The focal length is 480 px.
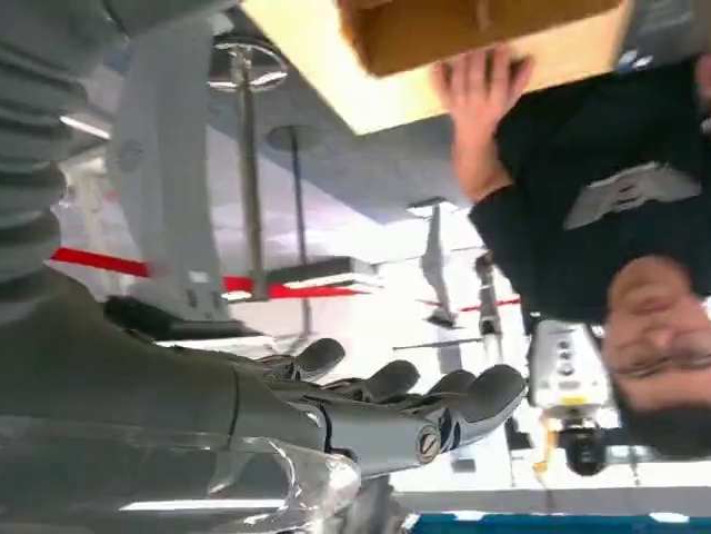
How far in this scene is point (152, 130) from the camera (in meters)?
1.361

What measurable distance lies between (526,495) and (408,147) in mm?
3241

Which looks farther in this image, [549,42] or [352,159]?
[352,159]

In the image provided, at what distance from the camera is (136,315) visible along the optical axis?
4.197ft

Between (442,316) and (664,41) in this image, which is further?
(442,316)

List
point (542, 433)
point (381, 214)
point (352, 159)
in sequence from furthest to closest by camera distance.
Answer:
point (381, 214) → point (352, 159) → point (542, 433)

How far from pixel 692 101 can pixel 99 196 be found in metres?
2.697

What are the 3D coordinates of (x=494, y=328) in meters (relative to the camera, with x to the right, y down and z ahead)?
(0.570, 0.252, 1.936)

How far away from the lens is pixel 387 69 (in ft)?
1.261

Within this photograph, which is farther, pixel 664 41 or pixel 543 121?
pixel 543 121

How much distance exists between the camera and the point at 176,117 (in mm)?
1424

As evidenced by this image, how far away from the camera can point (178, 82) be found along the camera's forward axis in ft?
4.762

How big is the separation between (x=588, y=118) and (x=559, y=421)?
4.227 ft

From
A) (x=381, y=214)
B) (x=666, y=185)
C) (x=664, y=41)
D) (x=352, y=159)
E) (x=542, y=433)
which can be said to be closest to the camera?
(x=664, y=41)

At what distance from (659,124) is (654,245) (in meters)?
0.226

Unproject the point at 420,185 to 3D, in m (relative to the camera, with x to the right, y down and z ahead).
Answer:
(0.467, -0.583, 3.426)

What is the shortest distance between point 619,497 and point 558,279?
380.2 centimetres

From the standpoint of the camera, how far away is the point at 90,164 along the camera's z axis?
8.128 ft

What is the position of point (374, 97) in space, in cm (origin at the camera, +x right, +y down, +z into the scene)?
(2.9, -24.4, 69.3)

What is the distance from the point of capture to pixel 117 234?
2729 millimetres

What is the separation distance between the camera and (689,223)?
78.6cm

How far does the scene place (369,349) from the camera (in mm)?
4926

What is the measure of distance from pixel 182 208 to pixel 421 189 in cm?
238.0
